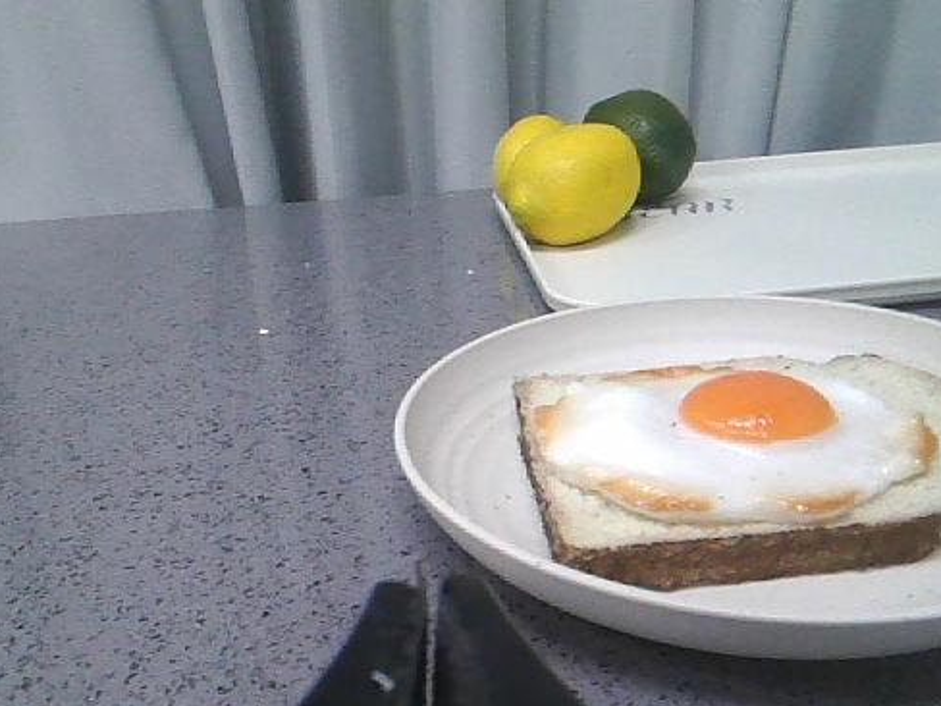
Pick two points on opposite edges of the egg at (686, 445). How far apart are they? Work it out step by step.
Actual size ≈ 10.6 cm
Edge pixels: (543, 448), (936, 442)
Apparent size = sqrt((936 - 543)^2 + (448 - 442)^2) = 393 px
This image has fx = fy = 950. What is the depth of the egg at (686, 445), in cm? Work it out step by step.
Depth = focal length * actual size / apparent size = 950 * 10.6 / 393 = 25.6 cm
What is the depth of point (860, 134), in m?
0.726
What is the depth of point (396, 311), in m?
0.458
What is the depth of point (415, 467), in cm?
26.6
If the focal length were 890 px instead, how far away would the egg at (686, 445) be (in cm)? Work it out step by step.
Depth = focal length * actual size / apparent size = 890 * 10.6 / 393 = 24.0 cm
